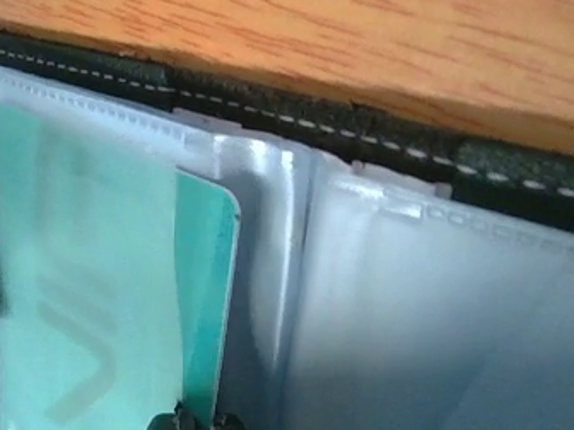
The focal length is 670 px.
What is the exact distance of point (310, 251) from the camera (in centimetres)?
8.1

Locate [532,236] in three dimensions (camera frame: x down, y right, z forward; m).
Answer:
(0.002, 0.022, 0.065)

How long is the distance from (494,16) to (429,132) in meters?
0.013

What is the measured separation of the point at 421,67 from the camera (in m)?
0.073

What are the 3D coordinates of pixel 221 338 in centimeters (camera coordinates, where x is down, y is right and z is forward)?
(1.6, -0.9, 8.6)

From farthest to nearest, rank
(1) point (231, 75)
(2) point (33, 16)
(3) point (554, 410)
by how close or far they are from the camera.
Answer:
(2) point (33, 16) > (1) point (231, 75) > (3) point (554, 410)

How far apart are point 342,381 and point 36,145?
0.195 ft

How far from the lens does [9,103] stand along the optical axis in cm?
10.5

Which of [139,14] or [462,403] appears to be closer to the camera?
[462,403]

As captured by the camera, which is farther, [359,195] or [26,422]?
[26,422]

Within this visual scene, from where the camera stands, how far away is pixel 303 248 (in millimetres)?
81

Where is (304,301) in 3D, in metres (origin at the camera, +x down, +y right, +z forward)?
(0.010, 0.002, 0.083)

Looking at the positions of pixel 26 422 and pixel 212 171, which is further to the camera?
pixel 26 422

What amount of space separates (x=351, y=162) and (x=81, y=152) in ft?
0.143

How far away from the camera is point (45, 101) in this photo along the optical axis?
0.330 feet

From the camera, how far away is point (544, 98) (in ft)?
0.220

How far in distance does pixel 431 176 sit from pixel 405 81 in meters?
0.011

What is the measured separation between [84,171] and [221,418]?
41 millimetres

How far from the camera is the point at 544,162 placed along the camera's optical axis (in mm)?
65

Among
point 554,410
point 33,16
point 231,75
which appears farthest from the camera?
point 33,16

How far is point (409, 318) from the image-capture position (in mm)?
75

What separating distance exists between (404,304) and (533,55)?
2.8 cm

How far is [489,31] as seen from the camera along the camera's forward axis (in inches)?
2.70
